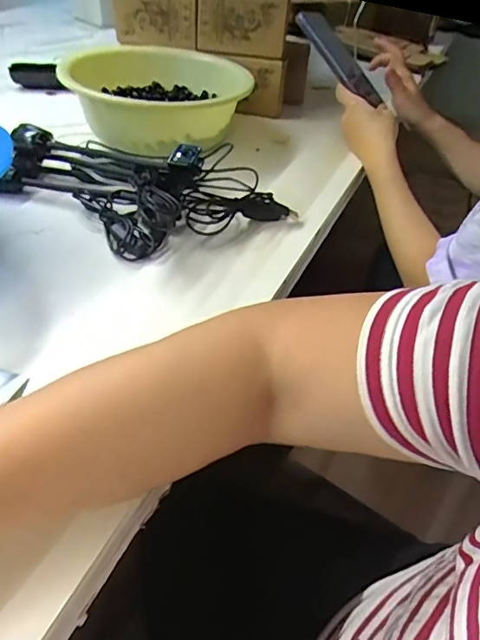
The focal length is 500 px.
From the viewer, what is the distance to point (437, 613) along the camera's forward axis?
0.298 metres

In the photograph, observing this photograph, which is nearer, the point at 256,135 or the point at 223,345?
the point at 223,345

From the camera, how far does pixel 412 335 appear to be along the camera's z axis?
0.231m

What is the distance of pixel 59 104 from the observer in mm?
804

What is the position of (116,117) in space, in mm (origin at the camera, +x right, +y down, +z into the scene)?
(-141, -232, 578)

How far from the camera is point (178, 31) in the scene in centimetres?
70.6

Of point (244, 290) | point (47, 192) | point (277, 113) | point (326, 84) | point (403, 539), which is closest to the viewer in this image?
point (244, 290)

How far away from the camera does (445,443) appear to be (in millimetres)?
229

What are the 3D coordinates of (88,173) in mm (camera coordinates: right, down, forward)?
(-167, -162, 559)

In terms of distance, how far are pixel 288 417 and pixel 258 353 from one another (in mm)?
41

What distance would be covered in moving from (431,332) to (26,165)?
0.484 m

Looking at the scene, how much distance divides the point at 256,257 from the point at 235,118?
289 millimetres

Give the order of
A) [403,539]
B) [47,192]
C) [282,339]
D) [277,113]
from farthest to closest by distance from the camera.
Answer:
[277,113] → [403,539] → [47,192] → [282,339]

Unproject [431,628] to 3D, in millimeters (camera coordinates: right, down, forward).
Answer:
(111, 178, 292)

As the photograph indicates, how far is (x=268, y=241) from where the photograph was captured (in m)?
0.488

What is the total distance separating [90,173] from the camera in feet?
1.826

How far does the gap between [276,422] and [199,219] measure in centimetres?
26.9

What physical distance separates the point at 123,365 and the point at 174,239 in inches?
9.94

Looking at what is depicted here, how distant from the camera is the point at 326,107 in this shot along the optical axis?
0.728 meters

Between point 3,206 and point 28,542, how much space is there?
1.304 feet

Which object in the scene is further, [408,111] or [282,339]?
[408,111]

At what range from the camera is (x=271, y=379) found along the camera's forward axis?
0.256 meters

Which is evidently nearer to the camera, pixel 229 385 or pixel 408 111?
pixel 229 385
